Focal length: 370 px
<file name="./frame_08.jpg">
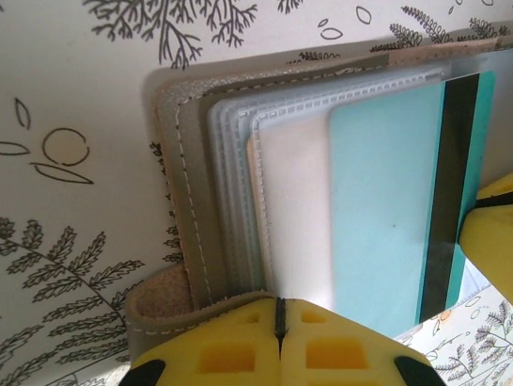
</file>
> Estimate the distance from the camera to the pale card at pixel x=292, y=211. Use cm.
8.4
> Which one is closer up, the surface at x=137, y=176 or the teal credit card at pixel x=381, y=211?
surface at x=137, y=176
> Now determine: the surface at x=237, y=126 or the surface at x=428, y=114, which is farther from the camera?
surface at x=428, y=114
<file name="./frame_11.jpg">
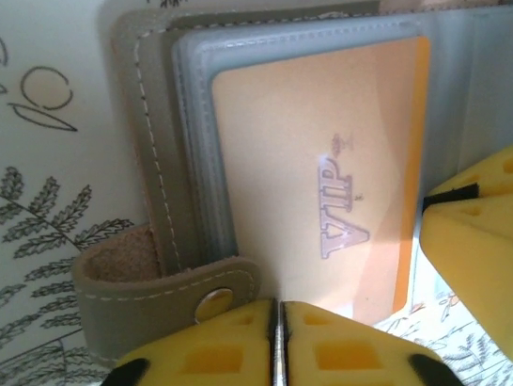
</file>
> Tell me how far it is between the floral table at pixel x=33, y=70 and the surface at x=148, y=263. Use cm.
4.3
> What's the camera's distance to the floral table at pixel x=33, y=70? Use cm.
6.1
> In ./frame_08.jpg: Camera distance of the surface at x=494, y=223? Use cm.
10.2
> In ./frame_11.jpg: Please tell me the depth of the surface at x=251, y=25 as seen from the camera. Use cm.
6.9
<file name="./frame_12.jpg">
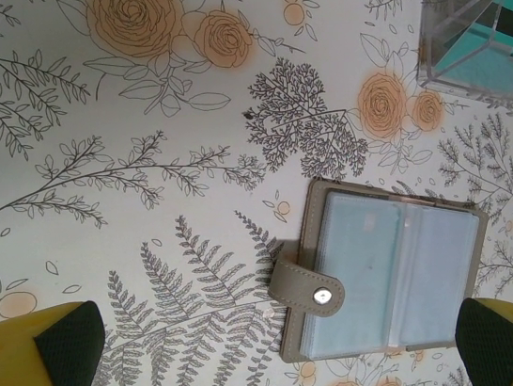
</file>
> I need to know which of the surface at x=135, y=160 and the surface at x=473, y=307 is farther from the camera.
surface at x=135, y=160
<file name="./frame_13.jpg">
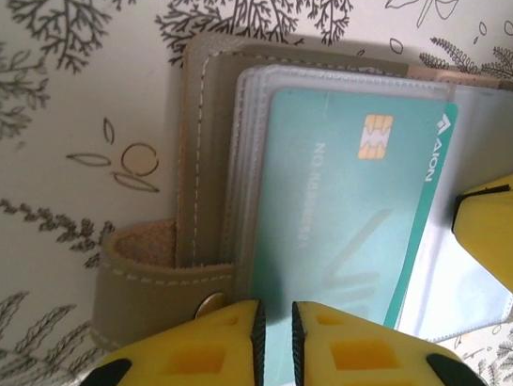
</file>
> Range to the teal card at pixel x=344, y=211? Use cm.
9.3
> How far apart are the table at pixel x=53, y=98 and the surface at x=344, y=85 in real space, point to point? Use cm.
5.9
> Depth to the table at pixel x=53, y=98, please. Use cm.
6.8
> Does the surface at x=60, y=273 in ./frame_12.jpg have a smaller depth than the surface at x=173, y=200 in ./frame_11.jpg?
No.
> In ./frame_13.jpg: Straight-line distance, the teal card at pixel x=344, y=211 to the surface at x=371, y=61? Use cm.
4.0
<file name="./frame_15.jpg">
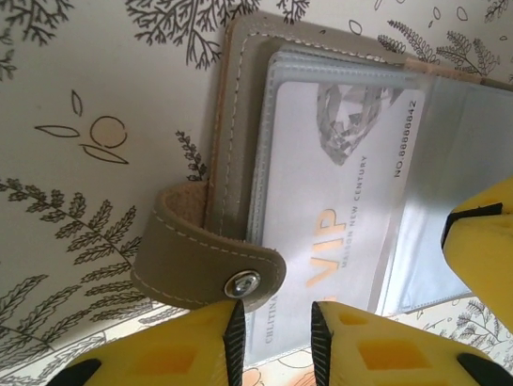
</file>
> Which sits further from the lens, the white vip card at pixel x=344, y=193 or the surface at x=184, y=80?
white vip card at pixel x=344, y=193
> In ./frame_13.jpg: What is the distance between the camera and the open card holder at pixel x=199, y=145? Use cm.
7.9
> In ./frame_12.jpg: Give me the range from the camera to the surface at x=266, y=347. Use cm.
20.4
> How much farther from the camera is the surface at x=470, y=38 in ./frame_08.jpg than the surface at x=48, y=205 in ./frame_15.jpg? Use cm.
2.5
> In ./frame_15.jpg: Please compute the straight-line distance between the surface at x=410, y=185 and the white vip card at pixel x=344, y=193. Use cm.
3.1
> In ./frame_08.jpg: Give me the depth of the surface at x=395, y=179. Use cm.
9.5
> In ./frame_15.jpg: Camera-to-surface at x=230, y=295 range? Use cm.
9.3
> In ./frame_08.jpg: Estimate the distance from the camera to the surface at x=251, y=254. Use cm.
8.4
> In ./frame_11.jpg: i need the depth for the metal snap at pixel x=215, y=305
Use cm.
8.1
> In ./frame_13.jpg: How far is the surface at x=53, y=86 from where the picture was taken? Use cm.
6.7
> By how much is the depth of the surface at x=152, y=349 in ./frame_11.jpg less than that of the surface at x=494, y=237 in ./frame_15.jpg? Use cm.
2.8
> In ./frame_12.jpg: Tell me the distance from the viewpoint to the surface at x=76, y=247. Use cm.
15.7
